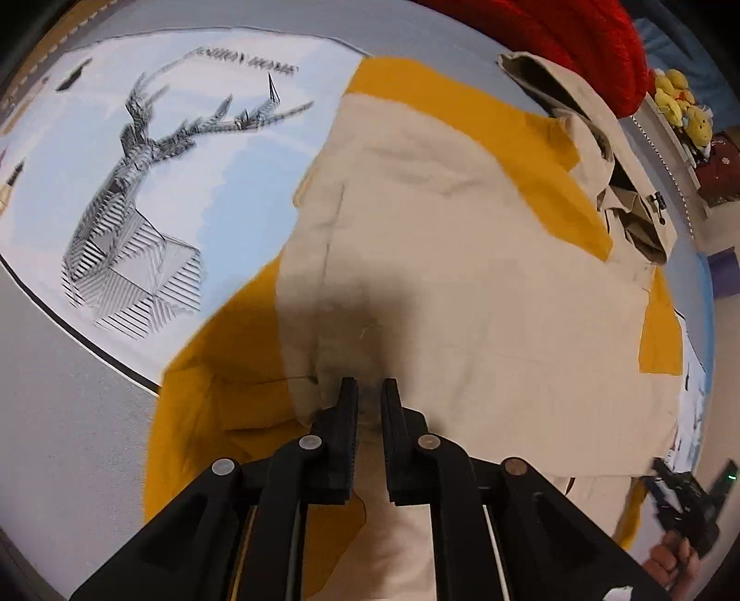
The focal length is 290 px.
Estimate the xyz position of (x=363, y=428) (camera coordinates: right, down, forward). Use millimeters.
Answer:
(-2, 50, 118)

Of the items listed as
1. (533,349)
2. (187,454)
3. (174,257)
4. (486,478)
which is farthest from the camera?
(533,349)

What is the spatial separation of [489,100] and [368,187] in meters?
0.196

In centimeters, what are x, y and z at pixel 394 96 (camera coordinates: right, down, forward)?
(1.7, -14.0, 14.4)

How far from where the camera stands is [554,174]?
0.533ft

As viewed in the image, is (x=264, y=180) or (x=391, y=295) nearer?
(x=391, y=295)

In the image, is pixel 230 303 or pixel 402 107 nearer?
pixel 230 303

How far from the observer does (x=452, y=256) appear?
13.7 cm

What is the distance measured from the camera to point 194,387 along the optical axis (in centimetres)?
10.7

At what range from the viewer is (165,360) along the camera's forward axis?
0.119 meters

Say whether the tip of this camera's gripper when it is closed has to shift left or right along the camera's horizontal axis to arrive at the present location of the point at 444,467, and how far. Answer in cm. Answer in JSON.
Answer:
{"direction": "right", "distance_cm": 2.0}

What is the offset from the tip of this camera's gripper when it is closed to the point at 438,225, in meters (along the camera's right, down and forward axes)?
(0.035, -0.080, 0.006)

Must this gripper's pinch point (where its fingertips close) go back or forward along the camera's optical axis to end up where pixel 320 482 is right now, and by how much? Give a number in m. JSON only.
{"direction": "back", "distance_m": 0.064}

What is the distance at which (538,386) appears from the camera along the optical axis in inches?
5.77

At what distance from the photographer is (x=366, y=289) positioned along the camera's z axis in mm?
121

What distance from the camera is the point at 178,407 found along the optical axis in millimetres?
103

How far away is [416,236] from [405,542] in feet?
0.528

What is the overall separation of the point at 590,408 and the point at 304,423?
0.201 meters

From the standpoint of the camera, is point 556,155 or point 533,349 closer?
point 533,349

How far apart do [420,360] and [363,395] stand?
30mm

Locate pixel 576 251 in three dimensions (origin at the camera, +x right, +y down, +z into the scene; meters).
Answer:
(0.161, -0.048, 0.175)

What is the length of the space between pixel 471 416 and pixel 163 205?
0.208 m

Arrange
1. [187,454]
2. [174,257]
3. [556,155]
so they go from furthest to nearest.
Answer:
[556,155], [174,257], [187,454]

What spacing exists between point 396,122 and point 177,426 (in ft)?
0.637

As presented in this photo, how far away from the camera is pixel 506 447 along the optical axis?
0.135 metres

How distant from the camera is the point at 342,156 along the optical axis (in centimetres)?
12.9

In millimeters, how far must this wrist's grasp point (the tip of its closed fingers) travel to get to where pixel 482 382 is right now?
59
